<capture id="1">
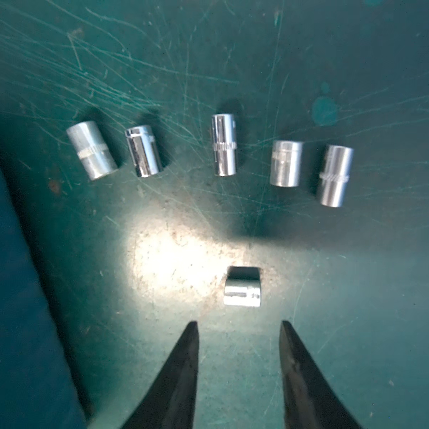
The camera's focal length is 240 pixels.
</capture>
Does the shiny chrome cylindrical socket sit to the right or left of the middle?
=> right
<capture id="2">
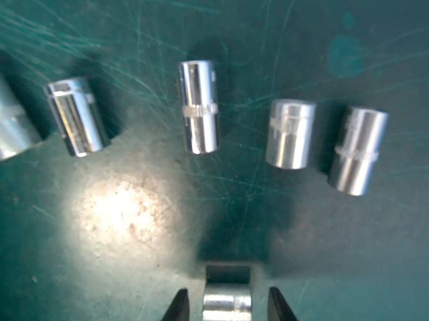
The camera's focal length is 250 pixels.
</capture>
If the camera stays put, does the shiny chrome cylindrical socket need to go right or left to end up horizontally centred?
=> left
